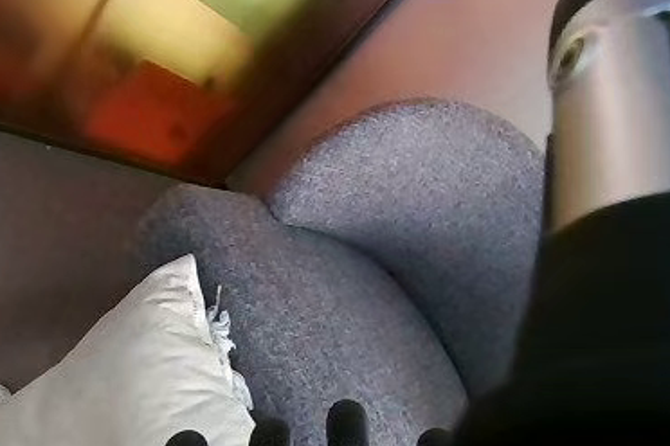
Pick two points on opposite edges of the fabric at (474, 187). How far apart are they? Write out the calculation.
True size ~ 37.7 cm
Edges: (395, 276), (523, 134)
Size in the image = sqrt((523 - 395)**2 + (276 - 134)**2) = 191 px
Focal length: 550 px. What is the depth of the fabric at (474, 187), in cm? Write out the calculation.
Depth = focal length * true size / size in the image = 550 * 37.7 / 191 = 108.6 cm
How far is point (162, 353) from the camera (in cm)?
63.3
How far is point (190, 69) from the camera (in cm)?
131.4
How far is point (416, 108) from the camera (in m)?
0.950
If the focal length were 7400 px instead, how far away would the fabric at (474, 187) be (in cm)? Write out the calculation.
Depth = focal length * true size / size in the image = 7400 * 37.7 / 191 = 1460.6 cm
